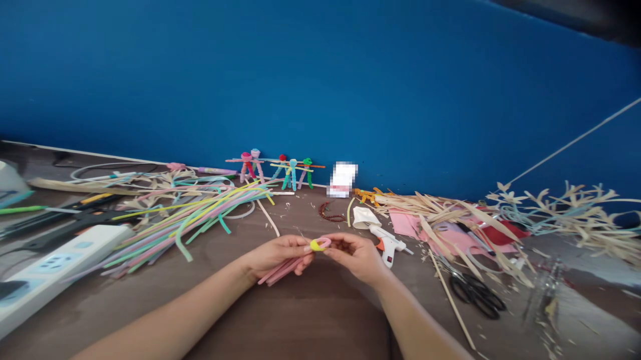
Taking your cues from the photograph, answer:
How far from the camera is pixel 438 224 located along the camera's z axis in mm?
514

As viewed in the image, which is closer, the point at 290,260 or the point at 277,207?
the point at 290,260

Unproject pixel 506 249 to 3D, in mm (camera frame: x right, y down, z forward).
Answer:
(528, 282, 480)

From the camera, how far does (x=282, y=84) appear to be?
117.5 cm

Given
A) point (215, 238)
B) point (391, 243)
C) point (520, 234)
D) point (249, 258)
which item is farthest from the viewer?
point (520, 234)

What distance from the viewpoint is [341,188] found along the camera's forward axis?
565mm

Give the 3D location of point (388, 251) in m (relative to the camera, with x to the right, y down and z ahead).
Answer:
(0.139, 0.227, 0.373)

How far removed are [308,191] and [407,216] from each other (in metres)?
0.34

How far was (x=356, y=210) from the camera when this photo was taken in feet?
1.52

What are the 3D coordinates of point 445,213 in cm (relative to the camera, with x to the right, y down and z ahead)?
(38.4, 15.6, 52.9)

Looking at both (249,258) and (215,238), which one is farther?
(215,238)

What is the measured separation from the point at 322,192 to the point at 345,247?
0.919ft

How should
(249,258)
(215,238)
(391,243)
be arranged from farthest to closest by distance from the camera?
(391,243), (215,238), (249,258)

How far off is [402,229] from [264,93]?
150.6cm

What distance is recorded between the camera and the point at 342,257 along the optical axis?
24.9 centimetres

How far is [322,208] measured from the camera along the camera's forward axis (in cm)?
47.9

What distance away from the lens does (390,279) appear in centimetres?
24.3

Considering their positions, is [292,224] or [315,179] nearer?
[292,224]

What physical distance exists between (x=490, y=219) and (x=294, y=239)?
0.58 meters

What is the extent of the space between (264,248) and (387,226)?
0.34 meters

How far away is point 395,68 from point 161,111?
186.7 cm

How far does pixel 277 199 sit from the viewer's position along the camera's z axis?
0.47 meters

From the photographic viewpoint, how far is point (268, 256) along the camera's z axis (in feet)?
0.81
